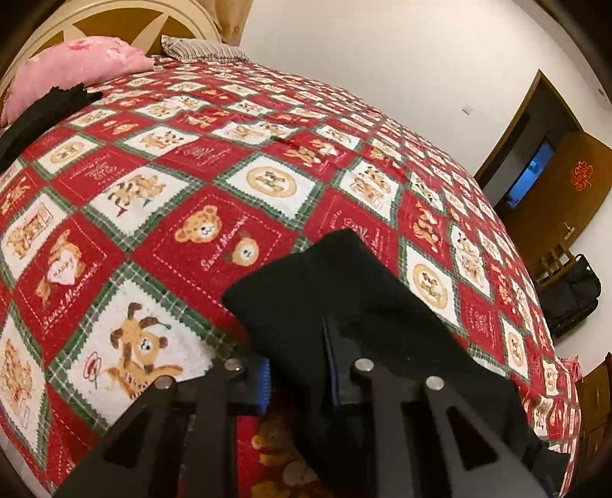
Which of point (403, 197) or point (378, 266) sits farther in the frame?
point (403, 197)

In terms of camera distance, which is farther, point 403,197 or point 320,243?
point 403,197

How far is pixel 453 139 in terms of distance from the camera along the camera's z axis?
63.60 inches

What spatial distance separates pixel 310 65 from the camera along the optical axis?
151.4cm

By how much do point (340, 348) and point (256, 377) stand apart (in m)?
0.036

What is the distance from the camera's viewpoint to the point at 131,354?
0.309ft

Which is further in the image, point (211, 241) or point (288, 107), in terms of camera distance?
point (288, 107)

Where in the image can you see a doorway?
(531, 168)

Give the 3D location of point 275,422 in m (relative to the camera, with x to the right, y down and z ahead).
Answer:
(-0.012, 0.084, 0.101)

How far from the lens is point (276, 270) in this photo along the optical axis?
0.422ft

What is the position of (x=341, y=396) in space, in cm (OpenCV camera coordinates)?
(1.4, 4.4, 6.7)

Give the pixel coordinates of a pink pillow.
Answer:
[77, 64]

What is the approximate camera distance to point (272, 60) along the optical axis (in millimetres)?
1523

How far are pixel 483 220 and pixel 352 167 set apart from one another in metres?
0.435

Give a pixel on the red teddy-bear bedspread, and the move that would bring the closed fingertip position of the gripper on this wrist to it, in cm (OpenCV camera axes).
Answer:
(214, 184), offset (-7.6, -10.5, 6.4)

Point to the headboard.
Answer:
[114, 23]

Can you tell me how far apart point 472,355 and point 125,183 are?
14.52 inches

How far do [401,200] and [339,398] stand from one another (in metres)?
0.315

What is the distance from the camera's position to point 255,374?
7.8 centimetres

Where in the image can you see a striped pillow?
(199, 48)

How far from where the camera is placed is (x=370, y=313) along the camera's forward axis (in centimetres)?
14.1

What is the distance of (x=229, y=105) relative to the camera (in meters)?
0.370
